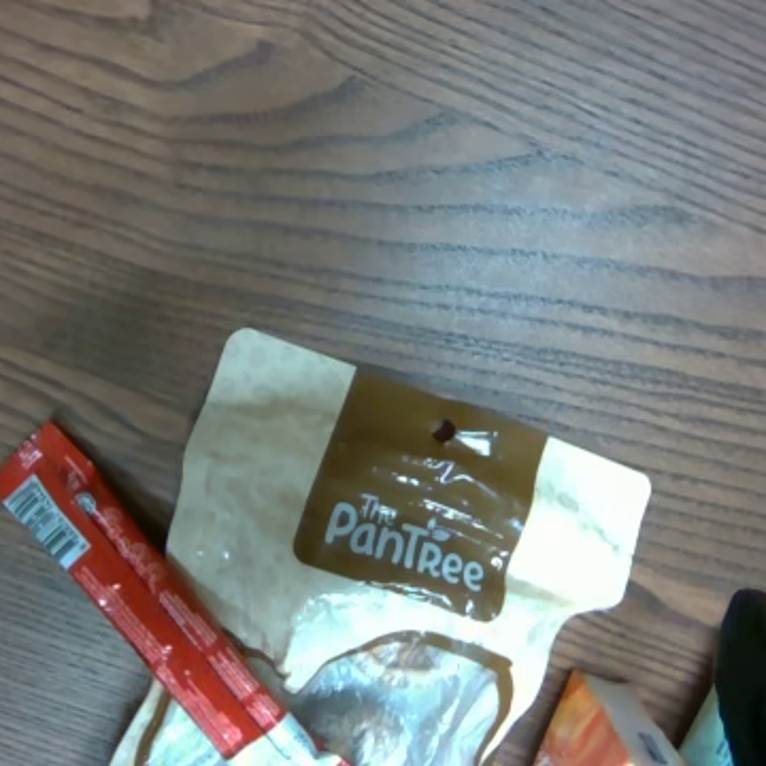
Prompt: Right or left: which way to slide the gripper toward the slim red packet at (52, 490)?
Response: Left

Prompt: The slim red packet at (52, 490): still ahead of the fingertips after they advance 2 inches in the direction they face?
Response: Yes

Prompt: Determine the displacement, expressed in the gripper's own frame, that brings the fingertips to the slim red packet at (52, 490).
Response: Left 3.8 inches, down 2.4 inches, forward 4.8 inches

